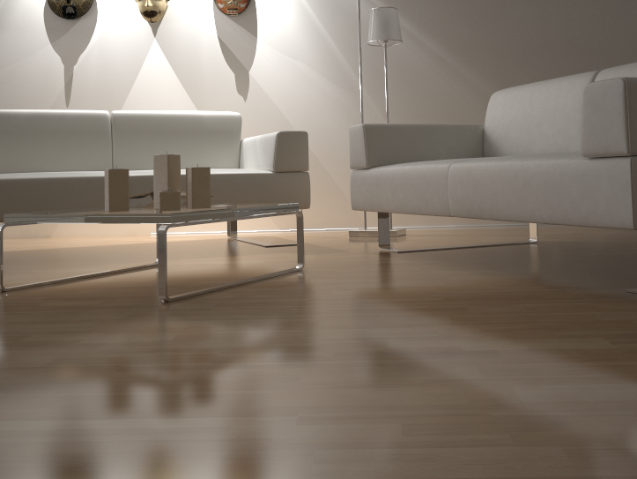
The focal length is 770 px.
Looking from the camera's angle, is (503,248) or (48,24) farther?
(48,24)

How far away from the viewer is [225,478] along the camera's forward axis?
0.94 meters

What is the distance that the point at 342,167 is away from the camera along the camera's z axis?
5.00 m

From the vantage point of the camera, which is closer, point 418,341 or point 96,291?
point 418,341

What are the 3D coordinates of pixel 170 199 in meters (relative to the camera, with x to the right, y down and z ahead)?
(-0.47, -0.13, 2.45)

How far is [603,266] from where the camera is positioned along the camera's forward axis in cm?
274

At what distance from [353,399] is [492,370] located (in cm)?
29

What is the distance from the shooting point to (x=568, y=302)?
2.04 metres

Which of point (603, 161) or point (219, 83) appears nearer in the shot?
point (603, 161)

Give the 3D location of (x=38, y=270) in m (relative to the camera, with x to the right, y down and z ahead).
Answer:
(-1.13, 0.12, 3.19)

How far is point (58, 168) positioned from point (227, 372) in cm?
290

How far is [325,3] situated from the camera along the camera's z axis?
4920 mm

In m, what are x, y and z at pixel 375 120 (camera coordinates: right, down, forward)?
(0.37, -0.77, 4.96)

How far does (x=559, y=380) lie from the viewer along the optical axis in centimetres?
130

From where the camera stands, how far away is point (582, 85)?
300 centimetres

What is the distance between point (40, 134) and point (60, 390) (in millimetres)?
2928

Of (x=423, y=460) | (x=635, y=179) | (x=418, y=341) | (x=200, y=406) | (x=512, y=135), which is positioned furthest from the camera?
(x=512, y=135)

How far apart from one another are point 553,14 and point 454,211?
8.91 ft

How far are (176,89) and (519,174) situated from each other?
10.5 ft

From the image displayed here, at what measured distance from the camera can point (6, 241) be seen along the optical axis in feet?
16.1

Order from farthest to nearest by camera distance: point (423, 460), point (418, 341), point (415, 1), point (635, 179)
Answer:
1. point (415, 1)
2. point (635, 179)
3. point (418, 341)
4. point (423, 460)

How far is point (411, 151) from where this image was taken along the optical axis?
3.46m

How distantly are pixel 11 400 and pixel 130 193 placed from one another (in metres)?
2.33
